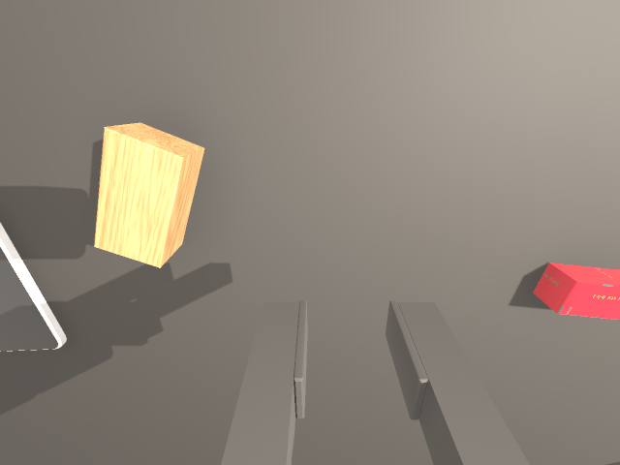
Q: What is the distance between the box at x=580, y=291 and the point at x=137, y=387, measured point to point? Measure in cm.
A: 38
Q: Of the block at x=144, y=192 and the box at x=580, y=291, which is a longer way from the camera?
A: box
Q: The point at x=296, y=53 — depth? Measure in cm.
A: 16
